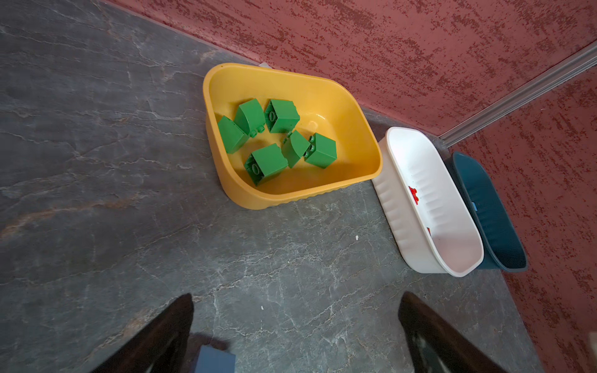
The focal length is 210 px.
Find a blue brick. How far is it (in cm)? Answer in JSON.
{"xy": [215, 358], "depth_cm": 17.4}
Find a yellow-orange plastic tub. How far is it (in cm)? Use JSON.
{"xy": [291, 196], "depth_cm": 21.1}
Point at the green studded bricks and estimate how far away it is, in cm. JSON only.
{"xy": [277, 116], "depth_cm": 29.2}
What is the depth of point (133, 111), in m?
0.235
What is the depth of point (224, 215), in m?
0.239
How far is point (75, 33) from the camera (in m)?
0.237
